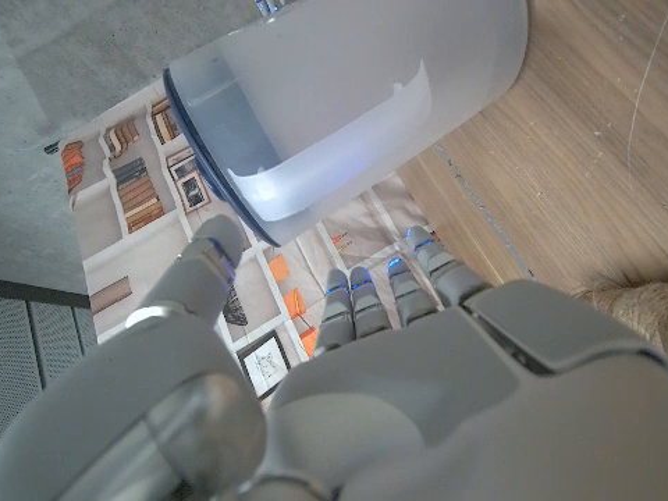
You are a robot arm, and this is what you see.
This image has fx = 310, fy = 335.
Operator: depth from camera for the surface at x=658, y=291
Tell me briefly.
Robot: 7.9 in, roughly.
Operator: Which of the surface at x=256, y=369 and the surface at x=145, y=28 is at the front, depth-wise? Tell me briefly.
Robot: Pretty sure it's the surface at x=256, y=369.
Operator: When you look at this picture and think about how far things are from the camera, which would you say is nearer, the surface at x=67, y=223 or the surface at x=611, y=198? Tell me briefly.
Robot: The nearer one is the surface at x=611, y=198.
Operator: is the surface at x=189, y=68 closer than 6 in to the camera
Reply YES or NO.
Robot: NO
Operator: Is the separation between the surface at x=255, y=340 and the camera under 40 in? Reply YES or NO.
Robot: YES
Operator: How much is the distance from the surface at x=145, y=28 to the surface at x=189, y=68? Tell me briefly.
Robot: I get 38.3 in.
